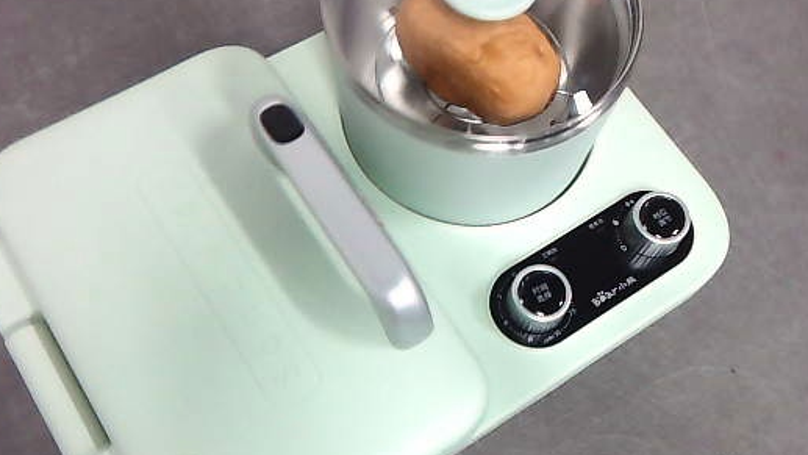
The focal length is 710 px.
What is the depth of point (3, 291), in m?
0.352
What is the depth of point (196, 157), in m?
0.372
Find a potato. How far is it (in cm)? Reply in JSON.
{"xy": [488, 68], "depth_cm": 35.2}
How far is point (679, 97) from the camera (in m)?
0.513
